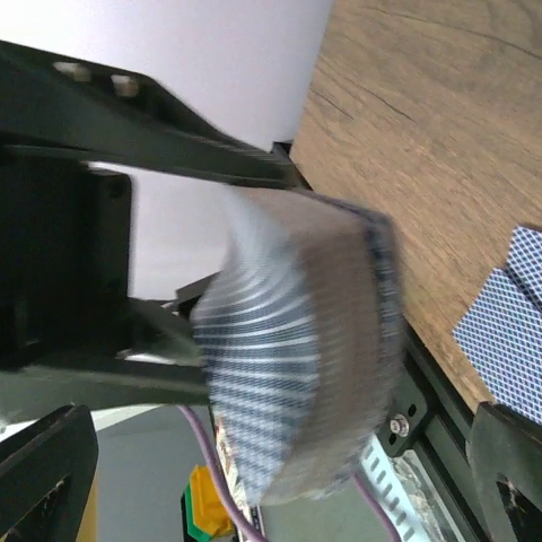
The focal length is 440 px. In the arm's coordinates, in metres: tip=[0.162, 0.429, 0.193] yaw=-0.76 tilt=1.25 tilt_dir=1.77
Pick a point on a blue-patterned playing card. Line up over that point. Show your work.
Blue-patterned playing card: at (532, 372)
Where the gripper would land: (282, 429)
Error right in the image: about -0.079 m (measured in the arm's xy plane; from this camera angle, the point appears right of the landing spot)
Error up in the image: about 0.001 m
Image right, in the arm's axes = (cos(yaw), sin(yaw)) = (cos(-0.76), sin(-0.76)) = (0.725, -0.689)
Image up, in the arm's axes = (-sin(yaw), cos(yaw)) = (0.689, 0.725)
Move = error right * image right + error up * image up = -0.079 * (0.725, -0.689) + 0.001 * (0.689, 0.725) = (-0.057, 0.055) m
Target = tip + move = (0.162, 0.429) + (-0.057, 0.055) = (0.105, 0.484) m
Distance to move = sqrt((-0.057)^2 + 0.055^2) = 0.079 m
Lined up already (within 0.02 m)? 0.079 >= 0.02, so no
